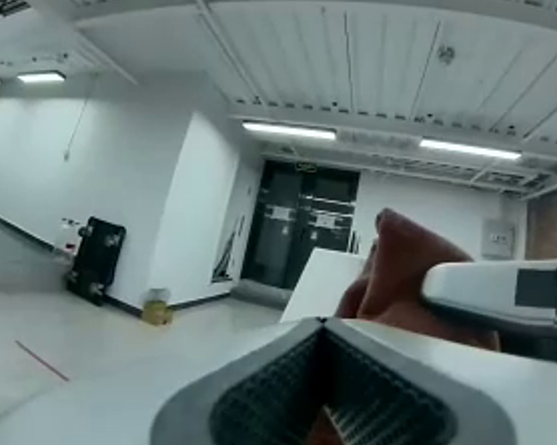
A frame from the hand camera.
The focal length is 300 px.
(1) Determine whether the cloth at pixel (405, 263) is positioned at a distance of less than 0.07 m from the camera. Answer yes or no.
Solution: no
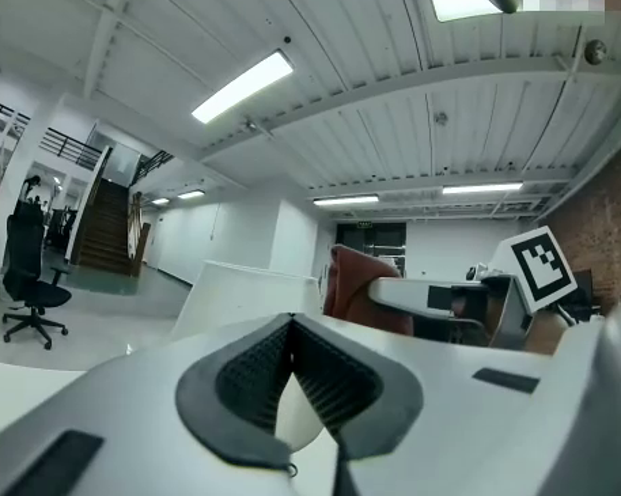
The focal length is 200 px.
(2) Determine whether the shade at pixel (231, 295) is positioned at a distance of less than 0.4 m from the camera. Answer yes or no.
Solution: yes
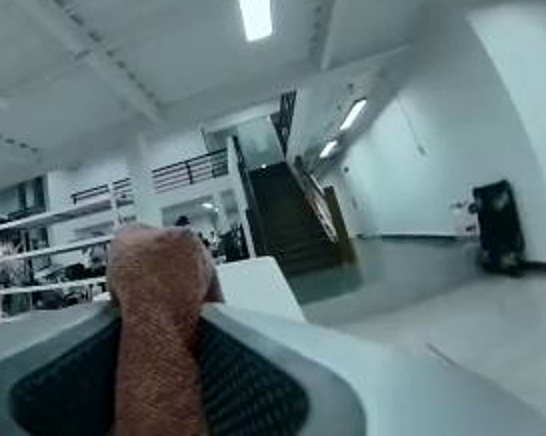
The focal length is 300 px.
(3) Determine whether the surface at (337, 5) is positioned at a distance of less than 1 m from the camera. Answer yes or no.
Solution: no
